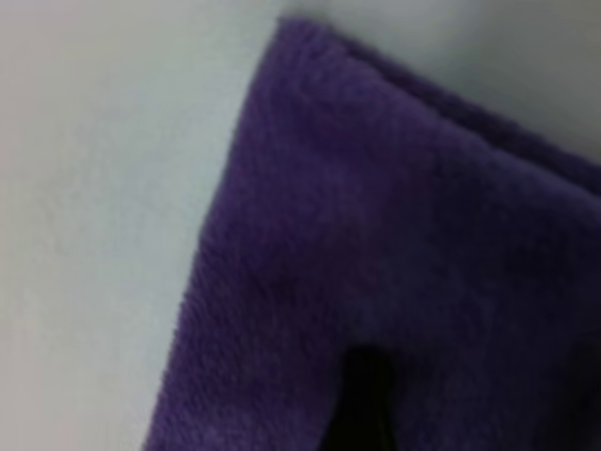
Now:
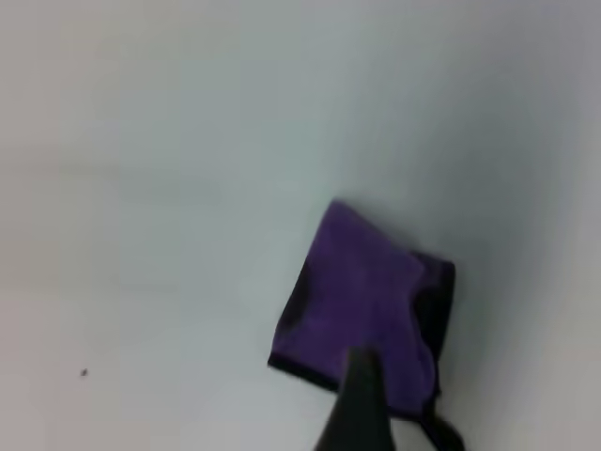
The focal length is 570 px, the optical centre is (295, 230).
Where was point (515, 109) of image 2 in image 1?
out of view
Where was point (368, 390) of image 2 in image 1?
on the gripper
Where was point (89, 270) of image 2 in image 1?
out of view
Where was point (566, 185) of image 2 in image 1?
out of view
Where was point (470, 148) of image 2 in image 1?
out of view
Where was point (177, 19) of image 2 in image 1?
out of view
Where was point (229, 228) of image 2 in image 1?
out of view
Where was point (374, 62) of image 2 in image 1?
out of view
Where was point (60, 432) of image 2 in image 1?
out of view
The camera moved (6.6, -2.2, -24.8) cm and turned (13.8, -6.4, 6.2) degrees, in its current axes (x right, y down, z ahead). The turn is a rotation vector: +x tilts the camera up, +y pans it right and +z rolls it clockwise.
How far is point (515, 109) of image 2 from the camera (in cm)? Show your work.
In image 1: out of view, so can't triangulate
Depth by eye ≈ 34.5 cm
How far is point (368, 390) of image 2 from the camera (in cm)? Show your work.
In image 1: it moves with the camera, so can't triangulate
Depth by eye ≈ 10.4 cm
